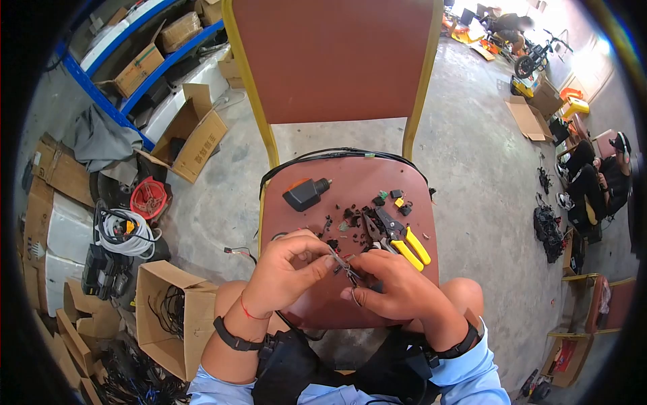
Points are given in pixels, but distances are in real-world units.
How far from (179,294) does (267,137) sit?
3.002ft

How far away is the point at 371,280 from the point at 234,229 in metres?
0.788

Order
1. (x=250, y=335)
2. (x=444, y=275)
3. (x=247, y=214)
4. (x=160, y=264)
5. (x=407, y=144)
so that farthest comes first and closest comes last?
(x=247, y=214) → (x=444, y=275) → (x=160, y=264) → (x=407, y=144) → (x=250, y=335)

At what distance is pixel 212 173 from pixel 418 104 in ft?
3.370

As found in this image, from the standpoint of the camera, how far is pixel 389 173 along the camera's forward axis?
0.463 m

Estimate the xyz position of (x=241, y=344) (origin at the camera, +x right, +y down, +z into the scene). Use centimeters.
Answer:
(-12.6, 20.0, 23.1)

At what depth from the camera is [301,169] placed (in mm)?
475

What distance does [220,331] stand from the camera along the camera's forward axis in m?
0.235

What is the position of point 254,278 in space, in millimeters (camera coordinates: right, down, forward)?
(-92, 90, 235)

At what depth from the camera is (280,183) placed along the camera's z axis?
1.501ft

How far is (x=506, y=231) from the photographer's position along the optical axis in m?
0.820

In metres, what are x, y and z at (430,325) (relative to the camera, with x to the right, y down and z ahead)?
(0.139, 0.163, 0.225)

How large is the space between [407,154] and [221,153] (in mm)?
963

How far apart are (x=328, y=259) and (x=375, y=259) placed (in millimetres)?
59

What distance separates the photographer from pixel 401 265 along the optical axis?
245 mm

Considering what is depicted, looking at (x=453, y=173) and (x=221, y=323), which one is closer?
(x=221, y=323)

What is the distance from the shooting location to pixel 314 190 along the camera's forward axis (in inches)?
15.89

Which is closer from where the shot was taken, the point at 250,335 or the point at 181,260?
the point at 250,335

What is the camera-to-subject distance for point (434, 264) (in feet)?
1.280

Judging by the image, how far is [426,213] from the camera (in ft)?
1.404

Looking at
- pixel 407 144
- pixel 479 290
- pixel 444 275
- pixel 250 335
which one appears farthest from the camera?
pixel 444 275

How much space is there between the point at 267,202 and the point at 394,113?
0.382 metres

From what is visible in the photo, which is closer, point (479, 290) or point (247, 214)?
point (479, 290)
